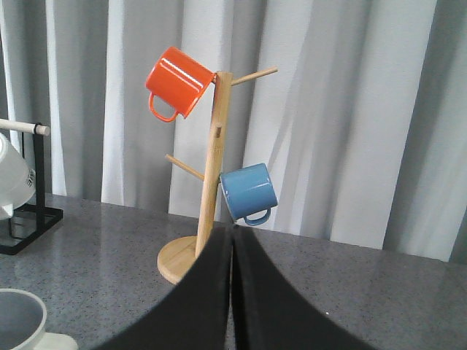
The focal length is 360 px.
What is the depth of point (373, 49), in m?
0.581
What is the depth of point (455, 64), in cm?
57.7
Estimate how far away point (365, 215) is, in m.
0.661
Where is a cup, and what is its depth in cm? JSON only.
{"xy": [246, 186], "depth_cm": 49.3}
